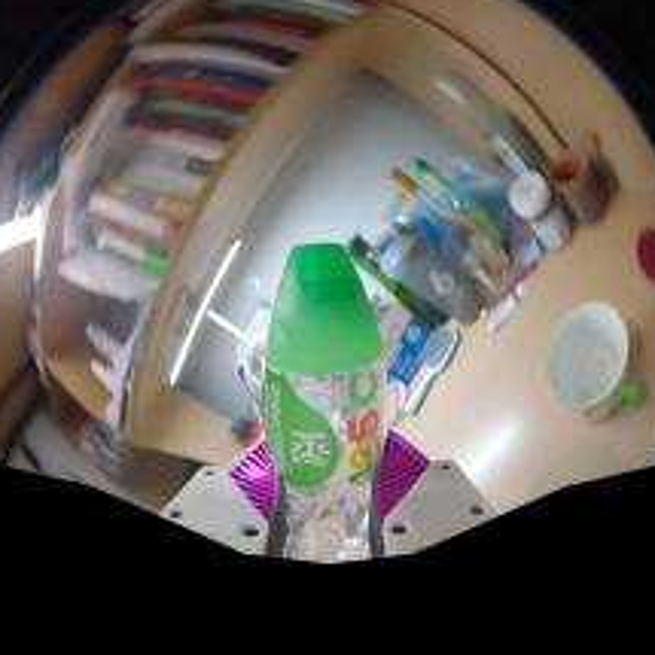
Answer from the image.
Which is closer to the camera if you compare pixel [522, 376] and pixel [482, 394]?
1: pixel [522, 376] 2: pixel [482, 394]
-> 1
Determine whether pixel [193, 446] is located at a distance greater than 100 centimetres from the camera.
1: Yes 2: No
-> 2
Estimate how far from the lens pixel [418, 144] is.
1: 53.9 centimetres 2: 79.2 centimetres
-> 1
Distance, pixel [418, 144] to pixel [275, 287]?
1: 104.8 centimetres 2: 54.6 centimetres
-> 2
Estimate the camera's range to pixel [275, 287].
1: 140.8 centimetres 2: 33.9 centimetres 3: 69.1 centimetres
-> 3
